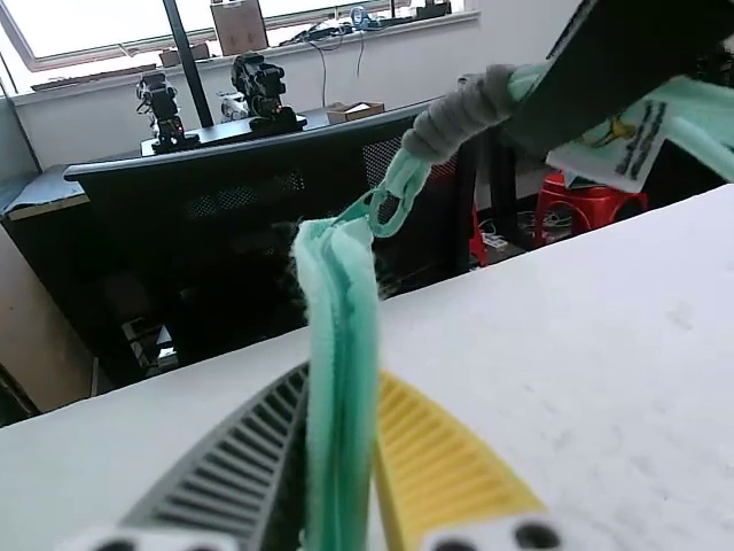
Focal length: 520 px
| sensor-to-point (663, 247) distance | 54.5cm. |
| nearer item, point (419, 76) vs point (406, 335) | Point (406, 335). |
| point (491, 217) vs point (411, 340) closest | Point (411, 340). |
